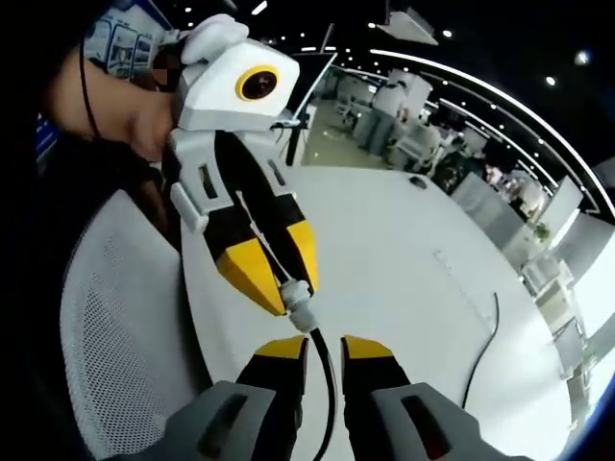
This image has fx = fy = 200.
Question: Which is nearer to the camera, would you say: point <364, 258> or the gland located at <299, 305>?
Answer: the gland located at <299, 305>

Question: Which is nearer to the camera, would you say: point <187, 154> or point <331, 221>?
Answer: point <187, 154>

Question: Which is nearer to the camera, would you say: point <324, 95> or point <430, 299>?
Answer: point <430, 299>

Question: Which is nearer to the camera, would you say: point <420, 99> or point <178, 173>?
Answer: point <178, 173>

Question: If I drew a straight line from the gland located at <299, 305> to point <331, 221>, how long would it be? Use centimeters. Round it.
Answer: 37cm

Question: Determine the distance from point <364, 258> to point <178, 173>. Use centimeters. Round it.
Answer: 38cm

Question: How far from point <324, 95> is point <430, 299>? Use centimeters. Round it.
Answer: 538cm

